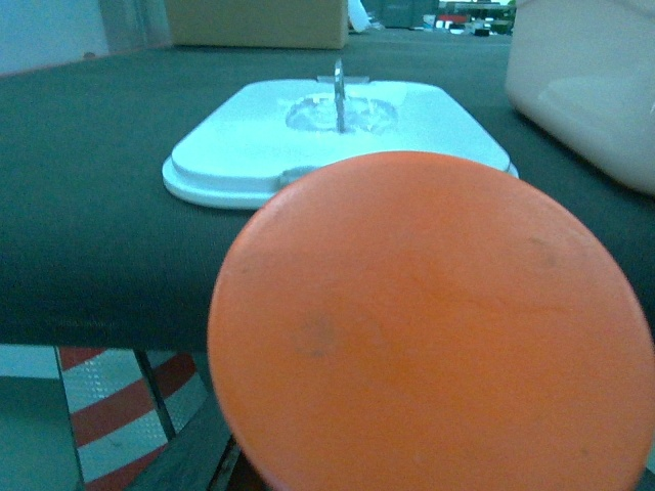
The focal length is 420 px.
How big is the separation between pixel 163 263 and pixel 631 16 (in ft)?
0.99

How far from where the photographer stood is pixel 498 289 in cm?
6.5

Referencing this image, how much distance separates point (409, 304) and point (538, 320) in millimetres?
20

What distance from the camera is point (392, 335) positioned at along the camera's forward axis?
6.2 centimetres

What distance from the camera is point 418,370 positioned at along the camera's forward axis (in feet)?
0.20

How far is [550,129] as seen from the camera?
0.36m

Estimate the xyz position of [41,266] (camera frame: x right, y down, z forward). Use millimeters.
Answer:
(-160, 6, 222)

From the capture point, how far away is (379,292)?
65mm

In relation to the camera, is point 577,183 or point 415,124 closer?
point 577,183

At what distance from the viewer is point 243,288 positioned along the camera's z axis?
0.07 metres

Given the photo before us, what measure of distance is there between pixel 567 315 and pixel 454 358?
19mm

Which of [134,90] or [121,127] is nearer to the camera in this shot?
[121,127]

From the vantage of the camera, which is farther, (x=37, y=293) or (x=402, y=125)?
(x=402, y=125)

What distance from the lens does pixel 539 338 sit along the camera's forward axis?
0.201 ft

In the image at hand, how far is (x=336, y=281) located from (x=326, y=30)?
119.6cm

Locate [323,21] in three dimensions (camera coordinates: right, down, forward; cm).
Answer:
(-3.3, -61.9, 108.6)

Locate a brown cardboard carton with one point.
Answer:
(255, 23)

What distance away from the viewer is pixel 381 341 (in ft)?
0.20

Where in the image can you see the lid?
(336, 136)
